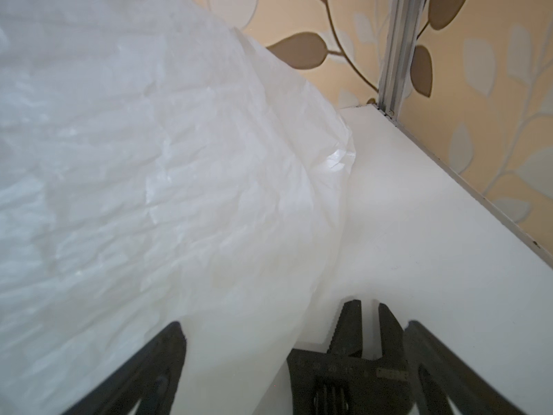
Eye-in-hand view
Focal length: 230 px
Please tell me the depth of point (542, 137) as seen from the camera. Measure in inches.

About 8.7 in.

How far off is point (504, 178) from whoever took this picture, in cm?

About 26.9 cm.

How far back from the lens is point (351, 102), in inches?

About 18.1 in.

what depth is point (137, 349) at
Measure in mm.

About 162 mm.

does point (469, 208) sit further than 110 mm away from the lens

Yes.

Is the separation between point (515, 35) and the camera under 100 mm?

No.

